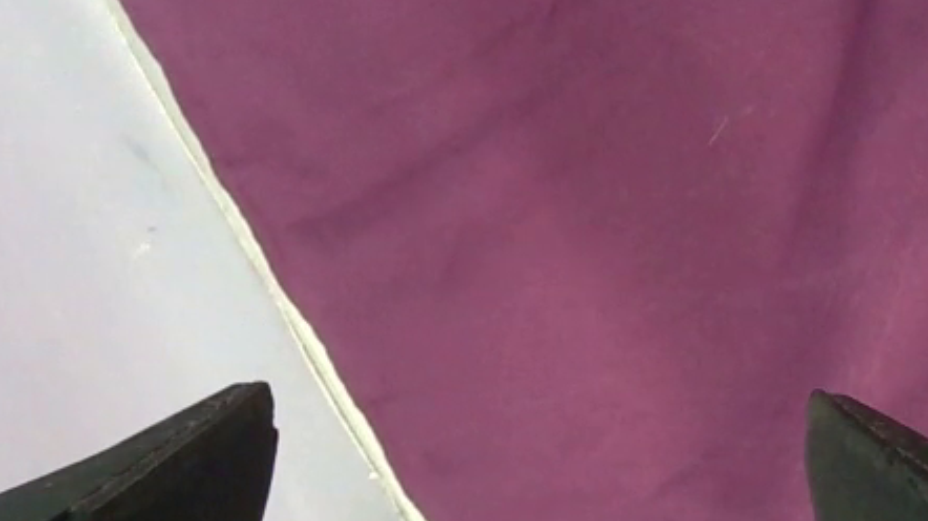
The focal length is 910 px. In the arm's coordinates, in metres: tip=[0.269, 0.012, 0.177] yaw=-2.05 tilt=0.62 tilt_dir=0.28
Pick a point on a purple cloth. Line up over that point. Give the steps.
Purple cloth: at (727, 101)
Where the gripper would land: (774, 158)
Error right in the image ≈ -0.015 m
Error up in the image ≈ 0.017 m
Image right, in the arm's axes = (cos(yaw), sin(yaw)) = (cos(-2.05), sin(-2.05)) = (-0.461, -0.887)
Image up, in the arm's axes = (-sin(yaw), cos(yaw)) = (0.887, -0.461)
Move = error right * image right + error up * image up = -0.015 * (-0.461, -0.887) + 0.017 * (0.887, -0.461) = (0.022, 0.005) m
Target = tip + move = (0.269, 0.012) + (0.022, 0.005) = (0.291, 0.017) m
Length of the move = sqrt(0.022^2 + 0.005^2) = 0.023 m
Lined up before moving (within 0.02 m)? 0.023 >= 0.02, so no
